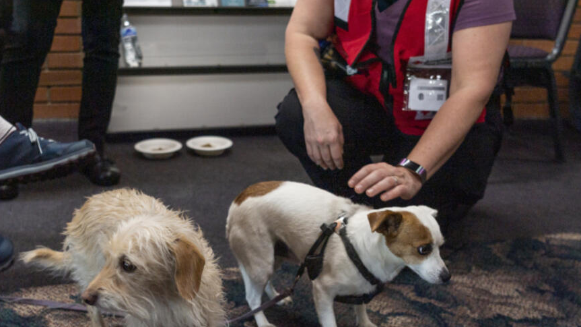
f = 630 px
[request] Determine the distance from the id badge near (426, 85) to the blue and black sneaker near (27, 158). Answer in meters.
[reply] 0.94
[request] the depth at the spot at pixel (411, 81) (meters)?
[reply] 1.41
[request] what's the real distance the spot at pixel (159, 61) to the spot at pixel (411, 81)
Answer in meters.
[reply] 1.46
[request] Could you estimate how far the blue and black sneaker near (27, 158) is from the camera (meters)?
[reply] 1.52
